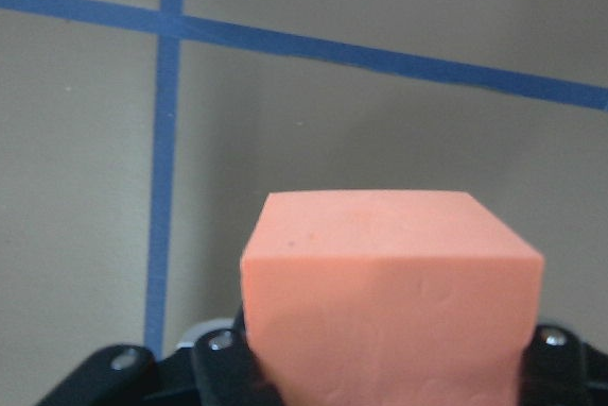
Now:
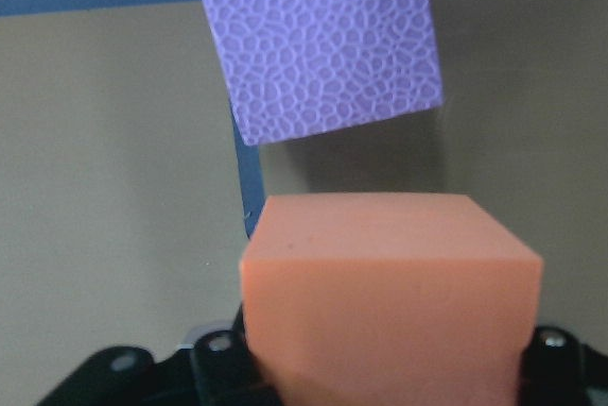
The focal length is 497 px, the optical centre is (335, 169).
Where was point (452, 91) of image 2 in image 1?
out of view
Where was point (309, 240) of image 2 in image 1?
moved
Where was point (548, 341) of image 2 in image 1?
on the gripper
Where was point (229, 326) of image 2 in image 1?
on the gripper
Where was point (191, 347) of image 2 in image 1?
on the gripper
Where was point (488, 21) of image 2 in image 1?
out of view
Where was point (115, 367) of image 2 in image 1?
on the gripper
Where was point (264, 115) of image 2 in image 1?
out of view
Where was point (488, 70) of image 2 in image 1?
out of view
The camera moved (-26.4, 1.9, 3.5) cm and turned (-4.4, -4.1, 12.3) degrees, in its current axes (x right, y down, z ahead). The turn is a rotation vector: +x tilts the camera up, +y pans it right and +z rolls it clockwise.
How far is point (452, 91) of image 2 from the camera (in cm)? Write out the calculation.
Match in image 1: out of view, so can't triangulate
Depth ≈ 20.1 cm
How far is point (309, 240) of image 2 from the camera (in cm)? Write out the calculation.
Match in image 1: it moved, so can't triangulate
Depth ≈ 11.6 cm
